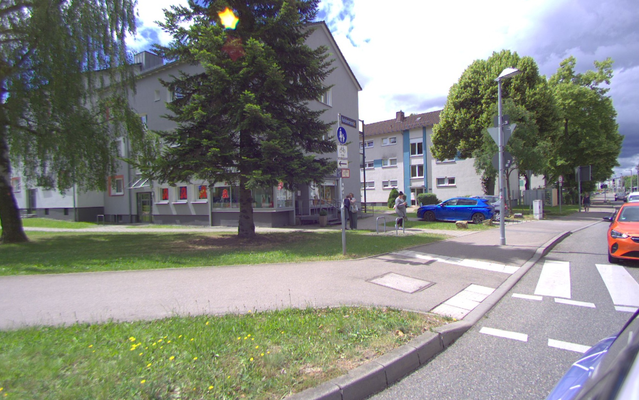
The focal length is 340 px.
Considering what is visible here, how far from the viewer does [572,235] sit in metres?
13.7

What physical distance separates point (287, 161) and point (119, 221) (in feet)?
68.5

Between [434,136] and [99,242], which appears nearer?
[99,242]

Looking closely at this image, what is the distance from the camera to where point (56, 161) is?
38.5 ft

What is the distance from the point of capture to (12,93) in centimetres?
1063

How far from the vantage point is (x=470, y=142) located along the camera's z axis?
29357mm

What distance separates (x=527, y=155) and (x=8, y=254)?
28.0 meters

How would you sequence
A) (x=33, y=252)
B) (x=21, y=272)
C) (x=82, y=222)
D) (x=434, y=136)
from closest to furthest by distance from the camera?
1. (x=21, y=272)
2. (x=33, y=252)
3. (x=82, y=222)
4. (x=434, y=136)

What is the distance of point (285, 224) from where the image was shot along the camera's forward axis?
1811 centimetres

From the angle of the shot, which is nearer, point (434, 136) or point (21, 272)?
point (21, 272)

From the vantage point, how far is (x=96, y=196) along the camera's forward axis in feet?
82.7

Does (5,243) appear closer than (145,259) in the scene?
No

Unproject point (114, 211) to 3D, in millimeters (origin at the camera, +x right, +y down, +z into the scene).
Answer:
(-15325, 820, 24860)

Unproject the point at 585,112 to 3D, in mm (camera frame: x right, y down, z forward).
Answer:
(33109, -10499, 42384)

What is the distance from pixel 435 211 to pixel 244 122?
45.6 ft

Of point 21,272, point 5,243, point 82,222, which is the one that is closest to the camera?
point 21,272

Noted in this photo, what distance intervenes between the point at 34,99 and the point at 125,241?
5490mm

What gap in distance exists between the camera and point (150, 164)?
31.2 ft

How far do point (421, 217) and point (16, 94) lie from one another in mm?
20033

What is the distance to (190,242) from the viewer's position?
11.7 meters

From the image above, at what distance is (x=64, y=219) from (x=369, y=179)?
32.7m

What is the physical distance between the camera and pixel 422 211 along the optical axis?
2038 cm

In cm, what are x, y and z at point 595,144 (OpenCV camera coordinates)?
(3303, -635, 4083)
